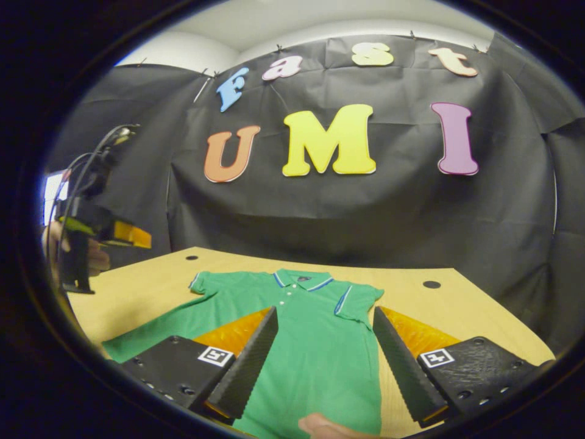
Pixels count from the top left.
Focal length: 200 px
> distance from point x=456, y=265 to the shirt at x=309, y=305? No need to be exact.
About 54 centimeters.
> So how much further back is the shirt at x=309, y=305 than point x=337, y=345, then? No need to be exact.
14 centimeters more distance.
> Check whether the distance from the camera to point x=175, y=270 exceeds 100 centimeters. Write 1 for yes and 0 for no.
0
